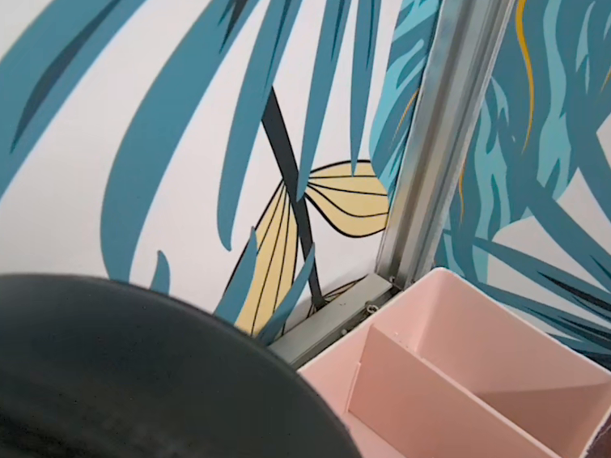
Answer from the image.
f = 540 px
**Which sits closer to the camera, pixel (x=536, y=247) or pixel (x=596, y=55), in this frame?**
Pixel (x=596, y=55), by the look of it.

**depth of pixel (x=267, y=102)
Roughly is fine.**
The camera is 288 millimeters from pixel (x=267, y=102).

**Which is the closer of the two, pixel (x=516, y=96) or pixel (x=275, y=169)?**
That would be pixel (x=275, y=169).

**Tell me how far into the scene pixel (x=303, y=127) sits, measured from the camera. Roughly is fine.**
The camera is 317 millimeters from pixel (x=303, y=127).

**What's the depth of pixel (x=102, y=78) in this frame? Roughly is fine.**
Its depth is about 216 millimeters.

**How much is the distance from pixel (x=102, y=78) to pixel (x=536, y=247)? Roughly is fine.**
It comes to 319 millimeters.

